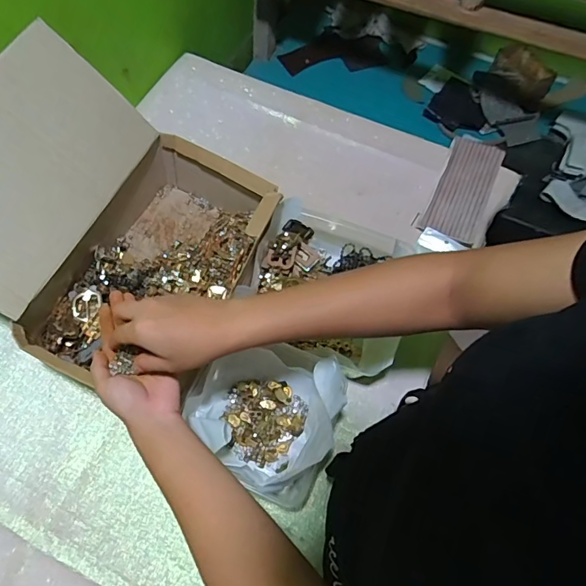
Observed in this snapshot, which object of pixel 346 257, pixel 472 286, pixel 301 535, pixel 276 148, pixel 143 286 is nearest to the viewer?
pixel 472 286

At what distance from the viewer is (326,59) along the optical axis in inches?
42.12

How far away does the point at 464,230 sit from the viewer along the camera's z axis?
0.716m

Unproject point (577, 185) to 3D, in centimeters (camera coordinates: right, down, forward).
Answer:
(52.2, -19.9, 91.4)

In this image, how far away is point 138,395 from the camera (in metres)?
0.413

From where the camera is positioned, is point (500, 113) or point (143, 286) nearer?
point (143, 286)

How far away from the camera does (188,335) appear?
1.262ft

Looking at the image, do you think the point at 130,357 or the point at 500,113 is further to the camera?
the point at 500,113

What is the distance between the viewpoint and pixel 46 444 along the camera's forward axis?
0.517m

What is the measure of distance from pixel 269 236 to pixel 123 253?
0.711 ft

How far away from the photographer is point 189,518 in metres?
0.353

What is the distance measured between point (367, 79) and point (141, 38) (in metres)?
0.524

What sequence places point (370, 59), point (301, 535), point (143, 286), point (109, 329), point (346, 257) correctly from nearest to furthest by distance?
point (109, 329)
point (301, 535)
point (143, 286)
point (346, 257)
point (370, 59)

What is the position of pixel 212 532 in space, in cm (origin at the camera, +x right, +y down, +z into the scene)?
(-6.2, 18.3, 33.4)

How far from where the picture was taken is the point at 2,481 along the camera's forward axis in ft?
1.626

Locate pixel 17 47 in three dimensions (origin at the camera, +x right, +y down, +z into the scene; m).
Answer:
(-0.321, -0.287, 0.493)

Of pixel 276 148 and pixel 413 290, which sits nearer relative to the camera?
pixel 413 290

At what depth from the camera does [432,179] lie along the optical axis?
0.742m

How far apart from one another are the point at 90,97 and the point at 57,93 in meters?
0.040

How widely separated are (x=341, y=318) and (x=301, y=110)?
0.505 metres

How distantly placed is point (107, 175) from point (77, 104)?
93 mm

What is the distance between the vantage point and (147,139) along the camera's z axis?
1.961ft

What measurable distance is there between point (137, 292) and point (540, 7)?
889mm
